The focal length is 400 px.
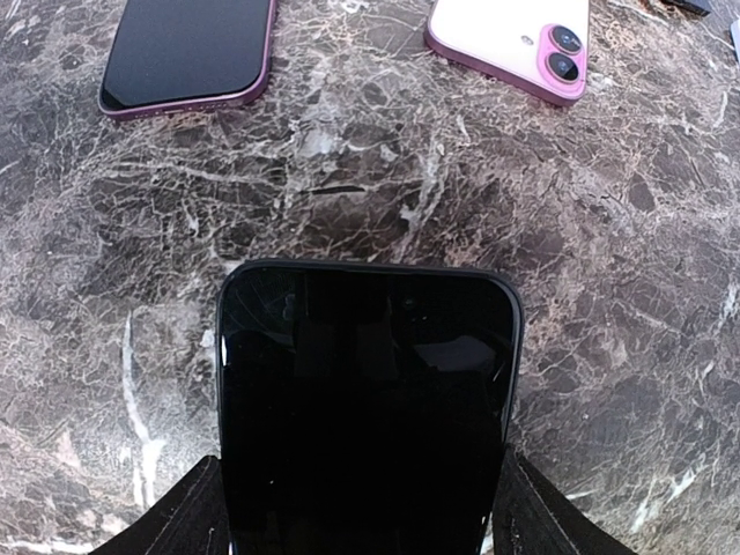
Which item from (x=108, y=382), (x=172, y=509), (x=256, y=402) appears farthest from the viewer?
(x=108, y=382)

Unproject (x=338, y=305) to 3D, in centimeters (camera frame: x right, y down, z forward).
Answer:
(-0.5, 0.6, 8.8)

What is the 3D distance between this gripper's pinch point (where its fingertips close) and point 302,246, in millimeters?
73

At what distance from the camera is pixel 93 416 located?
11.6 centimetres

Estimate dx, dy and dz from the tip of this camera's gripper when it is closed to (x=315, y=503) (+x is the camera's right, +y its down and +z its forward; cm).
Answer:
(-1.2, 0.5, -0.4)

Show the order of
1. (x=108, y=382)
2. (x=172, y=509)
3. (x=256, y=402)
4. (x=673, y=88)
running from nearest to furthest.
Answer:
(x=172, y=509)
(x=256, y=402)
(x=108, y=382)
(x=673, y=88)

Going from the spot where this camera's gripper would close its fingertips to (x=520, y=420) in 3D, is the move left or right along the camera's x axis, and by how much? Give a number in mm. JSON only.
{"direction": "right", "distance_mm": 56}

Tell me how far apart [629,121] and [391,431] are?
0.541 feet

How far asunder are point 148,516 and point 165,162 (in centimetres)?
11.5

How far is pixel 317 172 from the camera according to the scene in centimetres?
13.0

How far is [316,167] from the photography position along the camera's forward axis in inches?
5.13

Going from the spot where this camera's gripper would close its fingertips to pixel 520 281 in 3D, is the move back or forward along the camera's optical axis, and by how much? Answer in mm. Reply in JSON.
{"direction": "forward", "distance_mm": 36}

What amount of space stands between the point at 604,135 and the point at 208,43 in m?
0.165

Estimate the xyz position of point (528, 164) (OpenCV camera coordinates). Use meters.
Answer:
(0.063, -0.042, 0.135)

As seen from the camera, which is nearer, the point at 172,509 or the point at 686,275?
the point at 172,509

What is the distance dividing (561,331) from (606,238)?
0.042 m

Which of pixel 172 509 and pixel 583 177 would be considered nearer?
pixel 172 509

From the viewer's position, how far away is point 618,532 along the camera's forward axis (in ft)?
0.395

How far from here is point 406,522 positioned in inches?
3.58

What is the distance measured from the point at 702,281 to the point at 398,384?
15.7cm

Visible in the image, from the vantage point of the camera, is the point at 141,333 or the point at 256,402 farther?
the point at 141,333

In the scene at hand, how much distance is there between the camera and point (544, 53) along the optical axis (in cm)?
13.2

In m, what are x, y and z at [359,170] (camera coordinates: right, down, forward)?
(0.000, -0.037, 0.131)

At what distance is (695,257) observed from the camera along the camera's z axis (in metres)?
0.136

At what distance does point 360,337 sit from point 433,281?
0.021m

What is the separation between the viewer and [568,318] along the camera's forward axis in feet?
0.424

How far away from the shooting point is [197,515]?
0.243 feet
